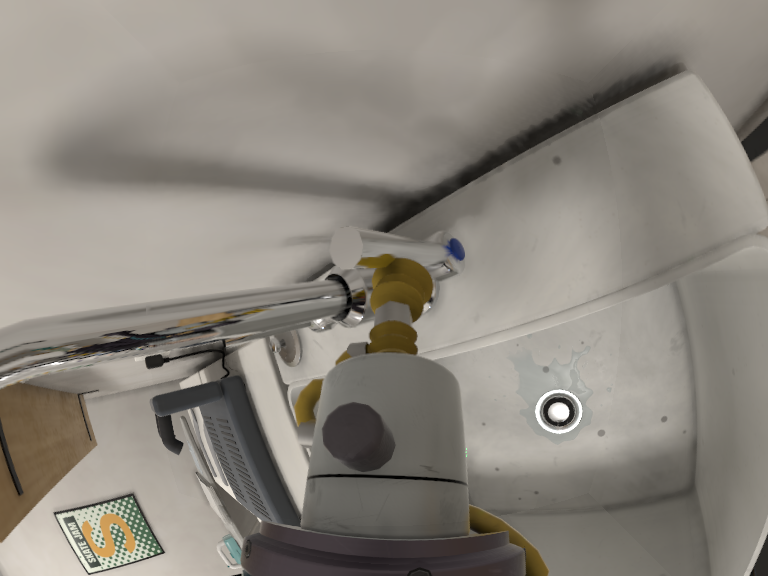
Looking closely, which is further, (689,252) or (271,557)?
(689,252)

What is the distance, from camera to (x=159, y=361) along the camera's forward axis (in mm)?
478

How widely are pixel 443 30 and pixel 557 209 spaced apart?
0.130 metres

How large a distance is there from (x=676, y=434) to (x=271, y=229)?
0.648 meters

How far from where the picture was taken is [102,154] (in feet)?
0.251

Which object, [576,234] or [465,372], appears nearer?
[576,234]

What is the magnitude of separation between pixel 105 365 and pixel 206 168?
65.5 cm

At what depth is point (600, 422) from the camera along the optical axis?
0.393m

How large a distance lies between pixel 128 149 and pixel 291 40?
0.078 meters

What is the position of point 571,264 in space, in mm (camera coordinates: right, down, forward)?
(119, -15, 166)

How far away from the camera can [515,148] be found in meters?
0.203

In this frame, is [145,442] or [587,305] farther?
[145,442]

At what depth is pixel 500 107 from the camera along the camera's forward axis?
0.146m

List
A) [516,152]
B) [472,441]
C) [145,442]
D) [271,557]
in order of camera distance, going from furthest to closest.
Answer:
[145,442], [472,441], [516,152], [271,557]

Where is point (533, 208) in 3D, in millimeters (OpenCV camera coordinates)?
(99, -52, 179)

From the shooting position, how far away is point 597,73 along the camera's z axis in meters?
0.119

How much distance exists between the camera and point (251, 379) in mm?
528

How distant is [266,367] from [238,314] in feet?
1.271

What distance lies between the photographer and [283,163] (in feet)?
0.470

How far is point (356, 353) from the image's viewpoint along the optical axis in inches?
3.70

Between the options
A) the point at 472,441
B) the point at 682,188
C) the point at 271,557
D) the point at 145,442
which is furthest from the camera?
the point at 145,442

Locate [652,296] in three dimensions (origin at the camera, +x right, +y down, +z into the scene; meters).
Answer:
(0.408, 0.013, 0.333)

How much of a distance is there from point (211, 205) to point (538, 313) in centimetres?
21.6
